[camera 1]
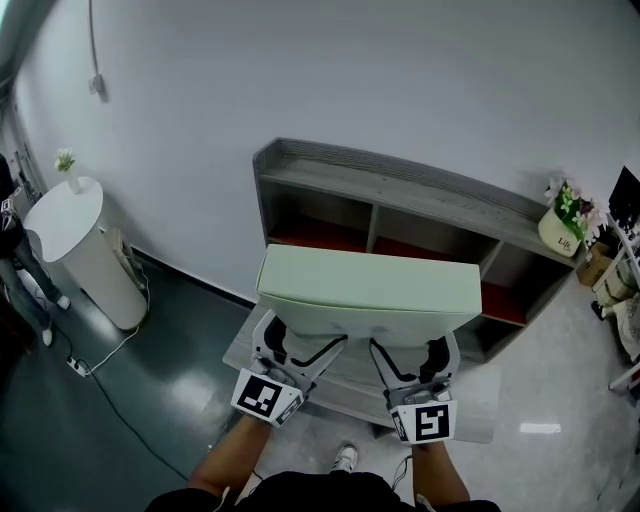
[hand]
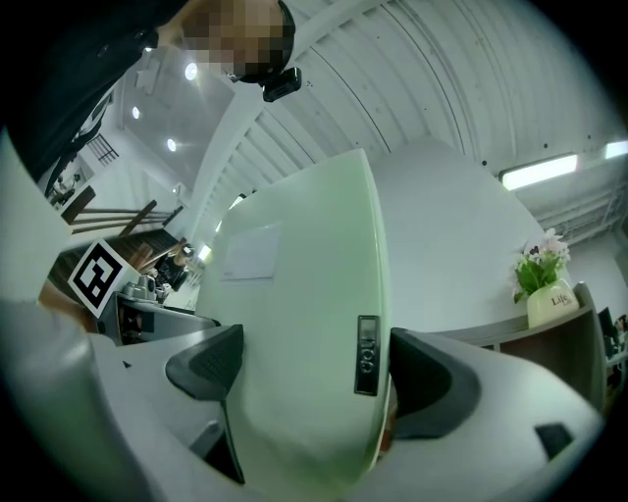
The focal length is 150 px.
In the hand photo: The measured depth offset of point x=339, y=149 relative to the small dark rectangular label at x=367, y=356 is 1.4 metres.
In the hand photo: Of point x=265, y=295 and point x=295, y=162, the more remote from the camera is point x=295, y=162.
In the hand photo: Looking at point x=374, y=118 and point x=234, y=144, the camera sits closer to point x=374, y=118.
